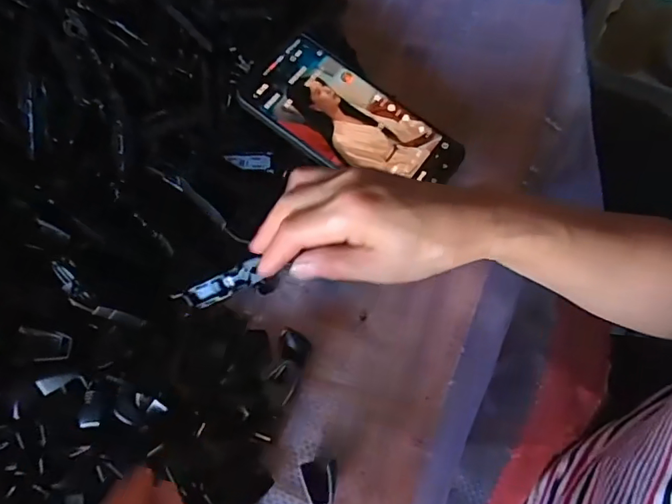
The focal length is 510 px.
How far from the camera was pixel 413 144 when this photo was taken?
0.381 m

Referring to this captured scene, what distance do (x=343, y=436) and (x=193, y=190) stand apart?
0.628 ft

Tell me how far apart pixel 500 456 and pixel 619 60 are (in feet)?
2.089

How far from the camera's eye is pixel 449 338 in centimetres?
33.1

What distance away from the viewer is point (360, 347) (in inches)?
12.98

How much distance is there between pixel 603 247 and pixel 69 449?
33.0cm

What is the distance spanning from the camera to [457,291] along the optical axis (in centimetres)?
34.2

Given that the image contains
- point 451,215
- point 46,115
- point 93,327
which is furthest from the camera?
point 46,115

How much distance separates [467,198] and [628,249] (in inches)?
4.33

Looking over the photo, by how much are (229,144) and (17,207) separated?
0.148 metres

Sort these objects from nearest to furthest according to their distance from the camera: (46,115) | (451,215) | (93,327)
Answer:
1. (451,215)
2. (93,327)
3. (46,115)

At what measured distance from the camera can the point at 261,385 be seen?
1.034ft

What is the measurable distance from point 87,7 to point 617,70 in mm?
696

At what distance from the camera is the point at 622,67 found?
743 mm

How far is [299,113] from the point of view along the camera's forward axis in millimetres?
375

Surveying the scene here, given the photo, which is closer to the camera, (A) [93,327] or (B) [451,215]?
(B) [451,215]

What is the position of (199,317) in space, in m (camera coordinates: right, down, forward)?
(-0.090, 0.043, 0.337)

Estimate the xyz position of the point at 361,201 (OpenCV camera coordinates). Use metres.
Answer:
(0.013, -0.027, 0.268)

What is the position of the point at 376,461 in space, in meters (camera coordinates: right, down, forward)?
(0.023, 0.122, 0.297)

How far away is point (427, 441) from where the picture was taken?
0.303 m

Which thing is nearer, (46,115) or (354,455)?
(354,455)

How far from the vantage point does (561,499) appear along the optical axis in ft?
1.180

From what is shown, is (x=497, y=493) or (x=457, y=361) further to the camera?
(x=497, y=493)
